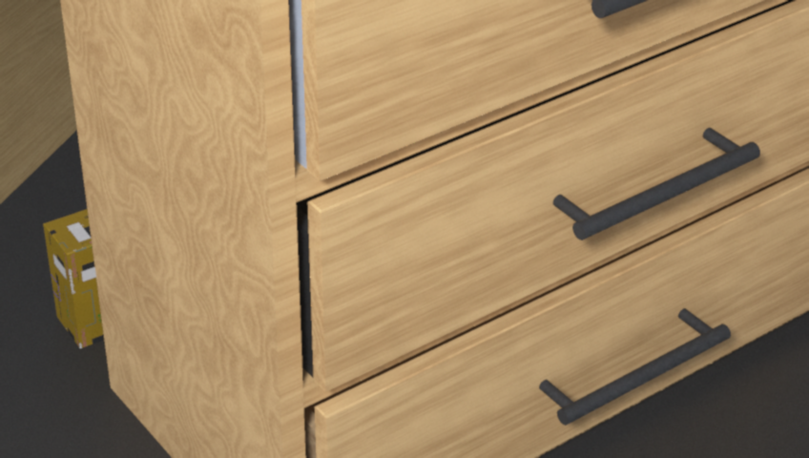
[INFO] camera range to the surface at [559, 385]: 108.9 centimeters
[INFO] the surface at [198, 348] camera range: 102.3 centimeters
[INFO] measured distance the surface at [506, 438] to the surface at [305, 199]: 19.9 centimeters
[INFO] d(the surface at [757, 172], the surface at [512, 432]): 23.3 centimeters
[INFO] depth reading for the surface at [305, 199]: 109.4 centimeters
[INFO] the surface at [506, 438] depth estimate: 108.3 centimeters
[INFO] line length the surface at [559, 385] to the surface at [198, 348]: 23.4 centimeters
